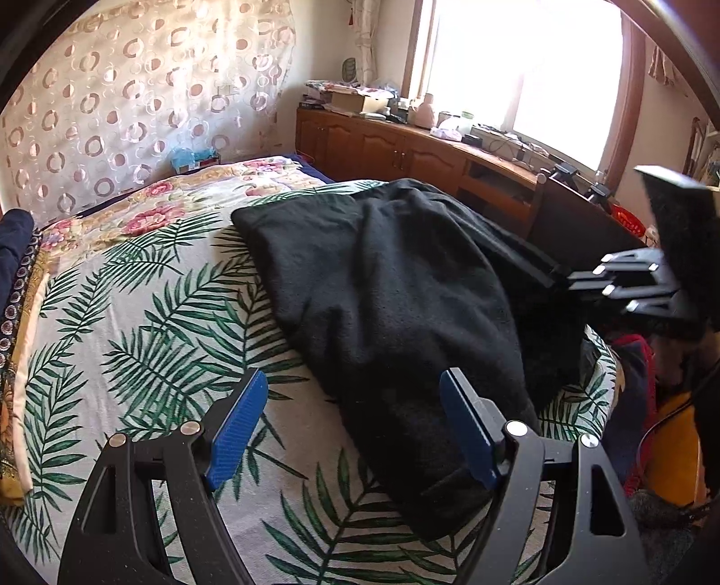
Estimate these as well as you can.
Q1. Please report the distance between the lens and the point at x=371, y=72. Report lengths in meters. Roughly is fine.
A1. It's about 1.50 meters away.

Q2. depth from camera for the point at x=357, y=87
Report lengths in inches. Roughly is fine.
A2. The camera is 57 inches from the point at x=357, y=87.

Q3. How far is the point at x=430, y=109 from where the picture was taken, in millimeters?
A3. Roughly 1292 millimeters.

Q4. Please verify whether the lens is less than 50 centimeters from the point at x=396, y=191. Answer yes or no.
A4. yes

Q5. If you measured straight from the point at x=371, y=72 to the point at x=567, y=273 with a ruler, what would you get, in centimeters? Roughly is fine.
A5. That's roughly 209 centimeters.

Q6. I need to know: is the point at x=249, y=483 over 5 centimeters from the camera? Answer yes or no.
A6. yes

